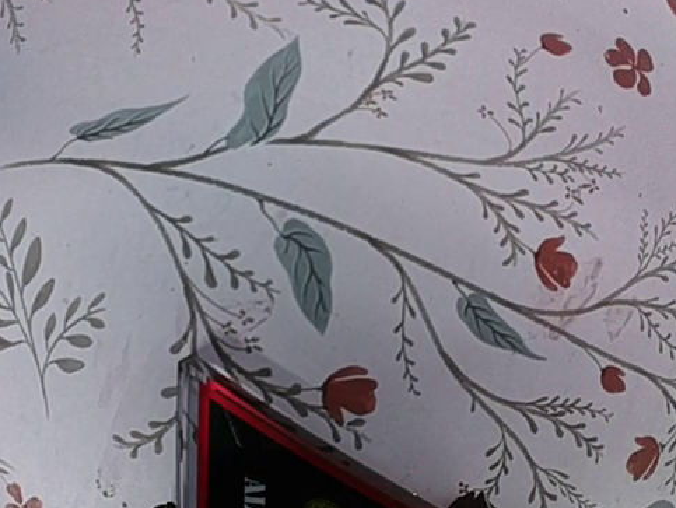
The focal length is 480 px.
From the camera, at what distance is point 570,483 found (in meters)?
0.094

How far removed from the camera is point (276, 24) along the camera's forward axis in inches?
4.05

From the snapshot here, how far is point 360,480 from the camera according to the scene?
3.38 inches

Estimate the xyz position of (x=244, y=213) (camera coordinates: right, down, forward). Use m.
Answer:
(-0.019, -0.009, 0.098)

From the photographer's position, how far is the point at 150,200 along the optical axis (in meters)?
0.098

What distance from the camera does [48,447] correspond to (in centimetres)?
9.1

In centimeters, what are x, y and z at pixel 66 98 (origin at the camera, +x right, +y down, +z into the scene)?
(-6.6, -3.9, 10.0)

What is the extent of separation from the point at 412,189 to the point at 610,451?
7.8cm

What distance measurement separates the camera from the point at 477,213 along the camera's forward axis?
0.099m

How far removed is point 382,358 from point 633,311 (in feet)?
0.202

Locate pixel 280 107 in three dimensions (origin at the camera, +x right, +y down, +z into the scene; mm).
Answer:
(-12, -32, 101)

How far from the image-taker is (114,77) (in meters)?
0.101

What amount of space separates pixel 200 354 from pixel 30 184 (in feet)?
0.195

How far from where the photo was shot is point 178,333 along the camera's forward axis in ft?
0.312

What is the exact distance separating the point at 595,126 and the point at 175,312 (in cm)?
10.6

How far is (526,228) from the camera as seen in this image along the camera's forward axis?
9.9 centimetres
